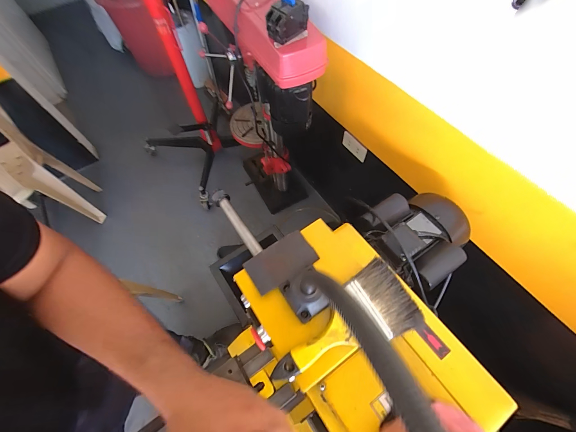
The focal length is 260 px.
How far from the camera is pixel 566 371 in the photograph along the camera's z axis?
726 millimetres

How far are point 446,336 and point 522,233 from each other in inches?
13.72

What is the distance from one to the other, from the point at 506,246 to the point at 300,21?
2.467 feet

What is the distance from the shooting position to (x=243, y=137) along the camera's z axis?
47.36 inches

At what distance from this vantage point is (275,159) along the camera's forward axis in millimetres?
1196

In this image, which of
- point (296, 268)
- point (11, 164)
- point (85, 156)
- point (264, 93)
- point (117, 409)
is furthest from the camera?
point (85, 156)

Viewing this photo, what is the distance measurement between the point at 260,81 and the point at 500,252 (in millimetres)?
851

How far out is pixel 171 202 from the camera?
1.701m

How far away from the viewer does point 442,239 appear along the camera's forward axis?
60.7 cm

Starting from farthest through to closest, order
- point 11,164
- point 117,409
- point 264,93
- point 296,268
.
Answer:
point 11,164 → point 264,93 → point 117,409 → point 296,268

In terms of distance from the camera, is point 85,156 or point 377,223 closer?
point 377,223

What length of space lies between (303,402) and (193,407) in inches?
13.21

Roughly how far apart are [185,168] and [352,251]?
148.9 cm

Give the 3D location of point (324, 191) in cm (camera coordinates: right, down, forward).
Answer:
(21.1, -13.9, 150.3)

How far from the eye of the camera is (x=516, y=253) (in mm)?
651

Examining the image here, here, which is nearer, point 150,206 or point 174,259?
point 174,259

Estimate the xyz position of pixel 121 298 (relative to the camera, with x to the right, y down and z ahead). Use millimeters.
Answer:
(-209, 104, 327)

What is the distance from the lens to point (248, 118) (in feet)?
4.159

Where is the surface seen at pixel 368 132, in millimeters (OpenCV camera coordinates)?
(312, -322, 1010)

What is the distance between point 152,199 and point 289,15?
4.911 ft

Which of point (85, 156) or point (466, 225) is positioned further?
point (85, 156)

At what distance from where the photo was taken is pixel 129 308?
1.065 feet

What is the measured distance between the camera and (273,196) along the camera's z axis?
4.921ft
